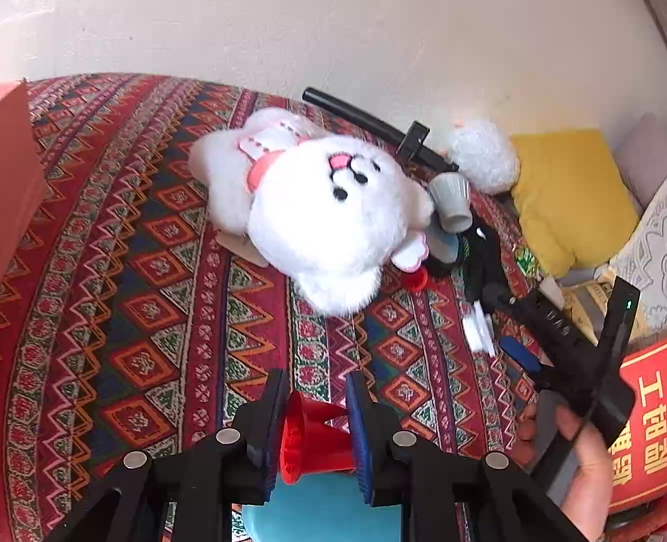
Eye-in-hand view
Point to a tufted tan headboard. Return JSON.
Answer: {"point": null}
Pixel x=234, y=116 and the small red funnel: which of them is farther from the lens? Return JSON.
Answer: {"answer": "pixel x=234, y=116"}
need distance the patterned bedspread seen at x=112, y=310 to pixel x=431, y=109
I need it in cm. Return JSON.
Answer: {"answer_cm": 64.7}
Tell me the distance between the camera and pixel x=390, y=481. I need it in cm. Return JSON.
Answer: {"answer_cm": 6.5}
